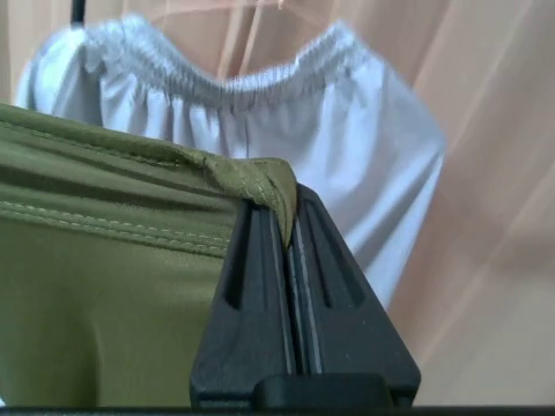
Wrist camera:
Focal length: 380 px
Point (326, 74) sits 34.8 cm from the camera.
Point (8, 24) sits 99.3 cm from the camera.
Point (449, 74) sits 48.9 cm from the camera.
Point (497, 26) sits 44.8 cm from the camera.
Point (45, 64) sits 31.9 cm from the camera.
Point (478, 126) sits 48.3 cm from the camera.
